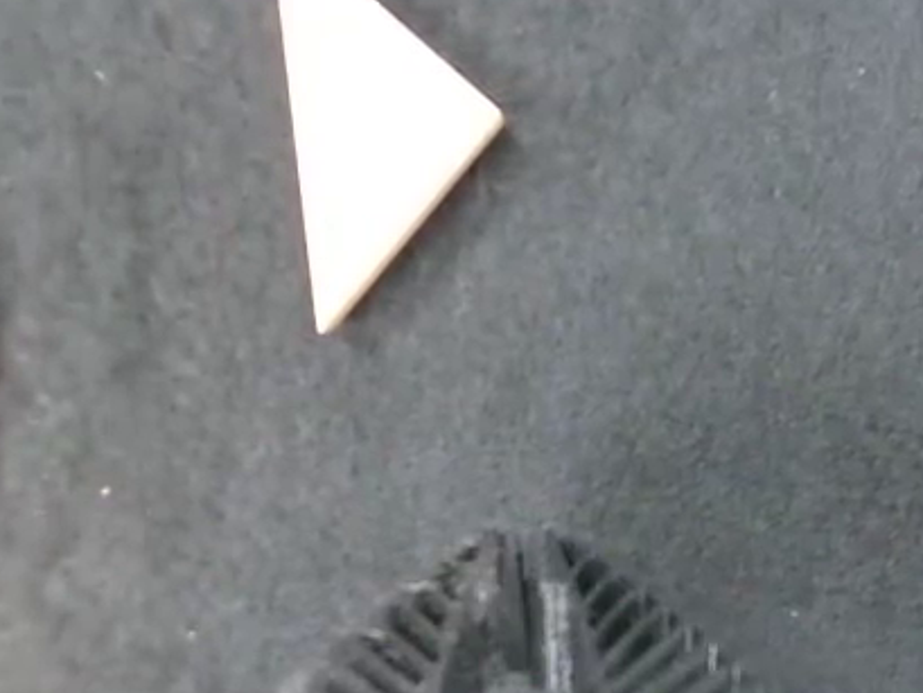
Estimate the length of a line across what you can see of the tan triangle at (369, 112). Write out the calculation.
Real size: about 2.4 cm
Edge pixels: (291, 122), (490, 99)
Apparent size = sqrt((490 - 291)^2 + (122 - 99)^2) = 200 px
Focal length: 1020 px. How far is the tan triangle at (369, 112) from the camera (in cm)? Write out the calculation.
Depth = focal length * real size / apparent size = 1020 * 2.4 / 200 = 12.2 cm
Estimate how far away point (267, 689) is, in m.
0.139
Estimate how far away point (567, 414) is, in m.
0.135
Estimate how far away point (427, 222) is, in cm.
13.1
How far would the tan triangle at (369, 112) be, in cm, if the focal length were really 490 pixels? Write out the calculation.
Depth = focal length * real size / apparent size = 490 * 2.4 / 200 = 5.9 cm
